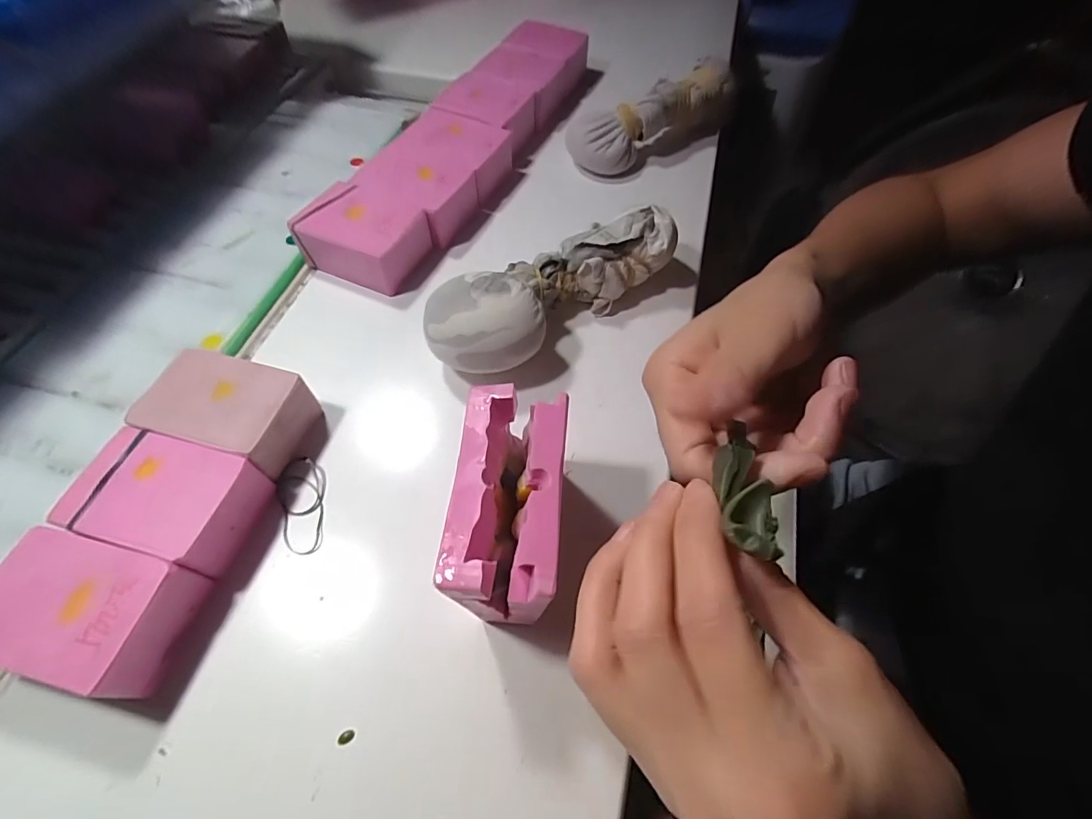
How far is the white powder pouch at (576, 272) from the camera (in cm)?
29.4
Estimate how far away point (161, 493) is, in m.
0.214
